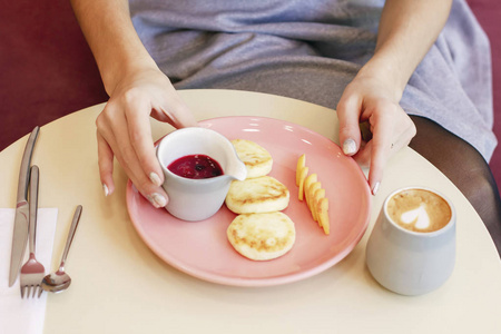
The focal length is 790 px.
Input: Tell me the distance from the viewpoint to the cheese pancake at (262, 235). No need to be exact. Tell me briefly.
Output: Its depth is about 86 cm.
Input: Estimate the camera's range to the pink plate at (310, 239). No need to be exact. Tell me briefly.
Output: Maybe 89 cm.
Input: Is the point at (490, 214) further away from the camera than the metal knife at (21, 210)?
Output: Yep
Input: If I'm looking through this camera, how far away is the point at (243, 226)? No need to be exact. Tell me briefly.
Output: That's 87 cm.
